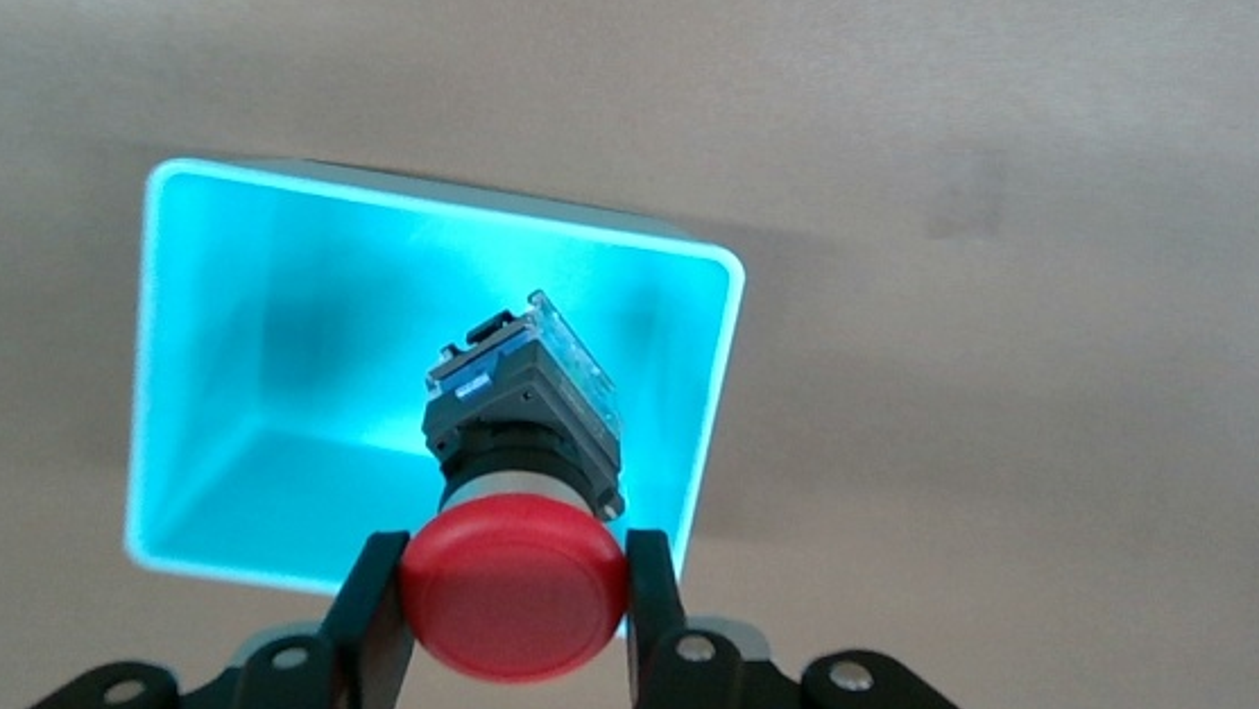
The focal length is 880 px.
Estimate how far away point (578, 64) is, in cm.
26.9
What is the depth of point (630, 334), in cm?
28.7
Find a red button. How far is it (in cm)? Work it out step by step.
Location: (515, 585)
Opposite edges: (399, 587), (626, 587)
Size in the image = 626 − 399 = 227 px
Physical size ≈ 3.7 cm
Distance from the camera = focal length × physical size / size in the image = 880 × 3.7 / 227 = 14.3 cm
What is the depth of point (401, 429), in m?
0.294
